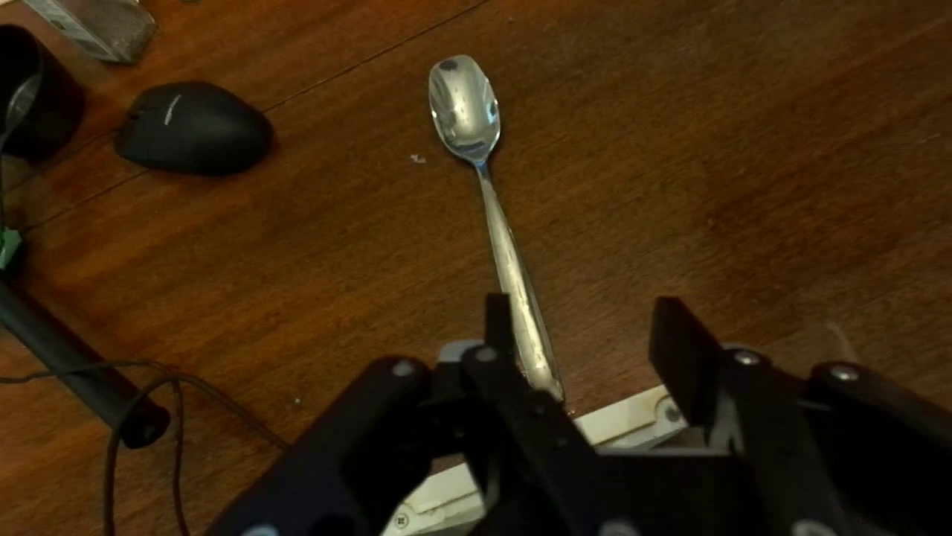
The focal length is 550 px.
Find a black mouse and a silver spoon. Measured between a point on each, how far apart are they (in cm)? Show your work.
Black mouse: at (193, 131), depth ~ 33.8 cm
Silver spoon: at (464, 106), depth ~ 30.9 cm
Offset across the image ~ 16.8 cm
Depth offset = 33.8 - 30.9 = 2.9 cm
Total distance = sqrt(offset across the image**2 + depth offset**2) = sqrt(16.8**2 + 2.9**2) = 17.0 cm
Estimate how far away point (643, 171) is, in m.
0.301
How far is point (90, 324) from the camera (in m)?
0.337
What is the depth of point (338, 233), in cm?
32.5
